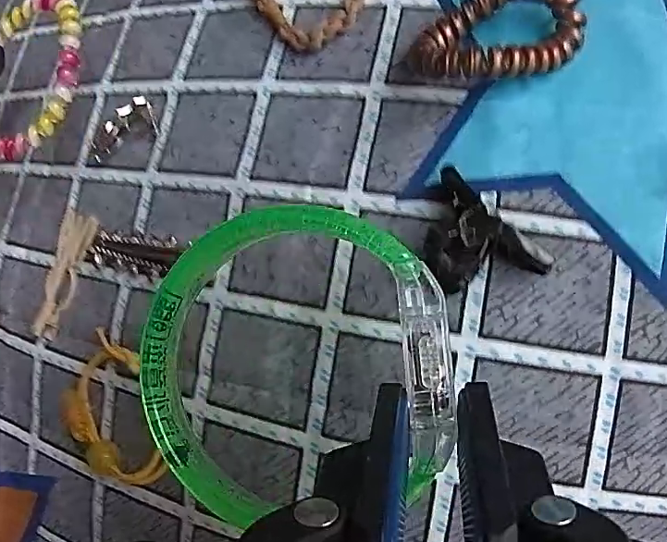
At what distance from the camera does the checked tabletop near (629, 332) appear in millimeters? 155
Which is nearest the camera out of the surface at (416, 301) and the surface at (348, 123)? surface at (416, 301)
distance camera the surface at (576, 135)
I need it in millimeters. 170
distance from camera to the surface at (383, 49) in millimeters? 199
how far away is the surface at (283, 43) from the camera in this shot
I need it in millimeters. 214
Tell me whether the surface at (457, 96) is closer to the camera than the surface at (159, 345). No.
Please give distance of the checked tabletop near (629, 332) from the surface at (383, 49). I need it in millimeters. 132
